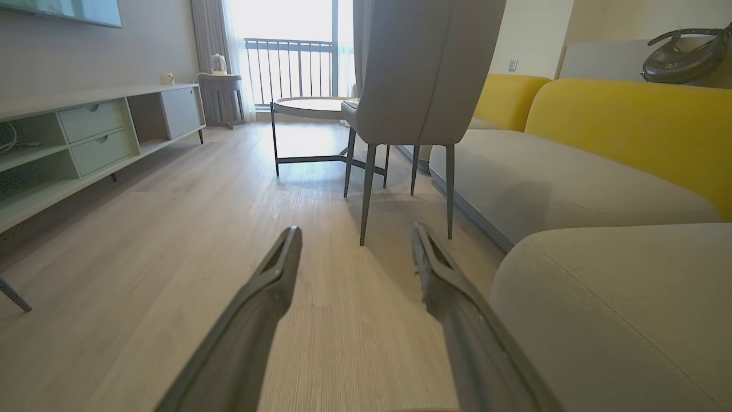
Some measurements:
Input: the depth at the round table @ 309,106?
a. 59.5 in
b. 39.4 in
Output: a. 59.5 in
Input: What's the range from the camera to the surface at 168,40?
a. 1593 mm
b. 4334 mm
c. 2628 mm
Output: c. 2628 mm
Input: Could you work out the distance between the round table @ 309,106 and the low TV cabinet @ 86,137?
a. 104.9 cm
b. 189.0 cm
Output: a. 104.9 cm
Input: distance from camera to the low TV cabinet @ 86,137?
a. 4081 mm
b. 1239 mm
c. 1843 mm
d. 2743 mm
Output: b. 1239 mm
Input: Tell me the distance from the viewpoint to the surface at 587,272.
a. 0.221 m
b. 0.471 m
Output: b. 0.471 m
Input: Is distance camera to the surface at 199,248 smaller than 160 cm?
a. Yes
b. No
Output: a. Yes
